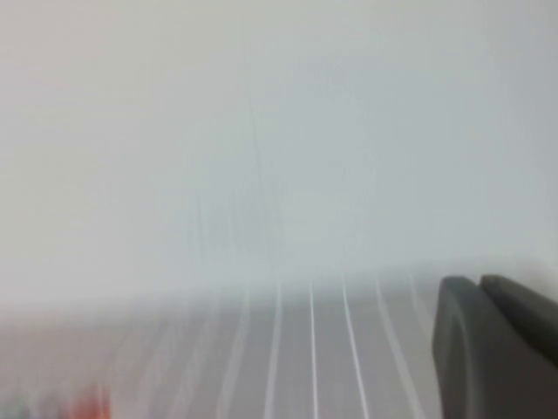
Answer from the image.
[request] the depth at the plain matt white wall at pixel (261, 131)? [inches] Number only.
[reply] 26
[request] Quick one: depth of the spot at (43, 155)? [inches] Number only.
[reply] 28
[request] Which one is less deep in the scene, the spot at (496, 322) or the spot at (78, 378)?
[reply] spot at (496, 322)
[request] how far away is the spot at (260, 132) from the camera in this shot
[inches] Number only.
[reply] 26
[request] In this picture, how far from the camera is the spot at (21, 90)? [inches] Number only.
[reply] 27
